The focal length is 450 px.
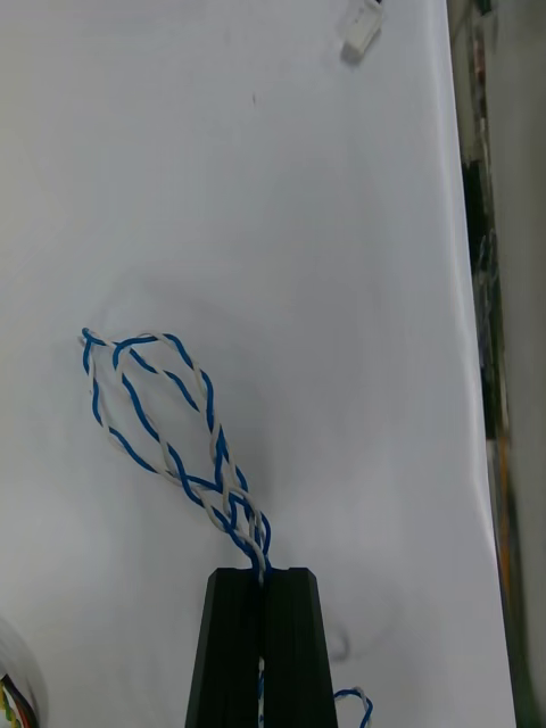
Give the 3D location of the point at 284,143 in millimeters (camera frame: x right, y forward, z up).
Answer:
(5, 98, 48)

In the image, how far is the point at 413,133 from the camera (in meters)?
0.098

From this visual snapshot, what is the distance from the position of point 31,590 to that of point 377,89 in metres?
0.156

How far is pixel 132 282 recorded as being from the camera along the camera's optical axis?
0.105 meters

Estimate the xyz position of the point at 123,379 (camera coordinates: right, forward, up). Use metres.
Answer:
(-0.035, 0.111, -0.004)

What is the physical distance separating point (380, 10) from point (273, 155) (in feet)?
0.117

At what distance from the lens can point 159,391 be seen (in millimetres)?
112

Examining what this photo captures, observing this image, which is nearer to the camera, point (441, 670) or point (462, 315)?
point (462, 315)

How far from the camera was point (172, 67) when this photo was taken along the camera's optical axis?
0.094 meters

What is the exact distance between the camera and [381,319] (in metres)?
0.108

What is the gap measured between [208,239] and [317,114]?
1.41 inches

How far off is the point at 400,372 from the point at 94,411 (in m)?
0.077

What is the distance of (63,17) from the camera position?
0.092 meters

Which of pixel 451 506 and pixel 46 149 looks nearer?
pixel 46 149

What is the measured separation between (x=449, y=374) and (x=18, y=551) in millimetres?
125

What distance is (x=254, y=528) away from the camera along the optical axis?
0.121 m

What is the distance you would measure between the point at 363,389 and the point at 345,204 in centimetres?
4.4

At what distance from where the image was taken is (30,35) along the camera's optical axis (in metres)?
0.092

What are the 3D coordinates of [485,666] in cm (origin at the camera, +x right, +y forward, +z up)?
(6.7, 13.5, -9.2)

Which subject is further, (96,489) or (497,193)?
(96,489)

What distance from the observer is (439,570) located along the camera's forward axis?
0.126 metres
